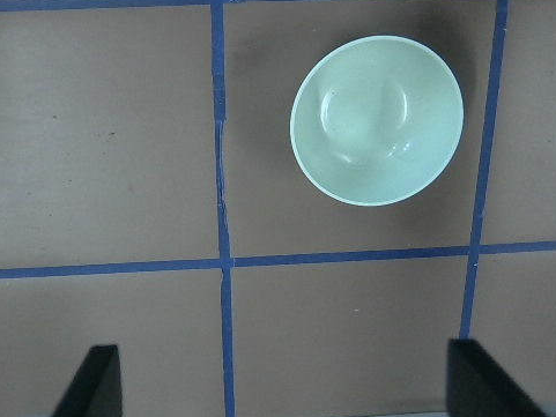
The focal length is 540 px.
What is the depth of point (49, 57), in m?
0.446
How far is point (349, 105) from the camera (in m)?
0.464
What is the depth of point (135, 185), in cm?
48.3
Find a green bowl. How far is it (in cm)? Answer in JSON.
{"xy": [378, 109], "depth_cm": 46.4}
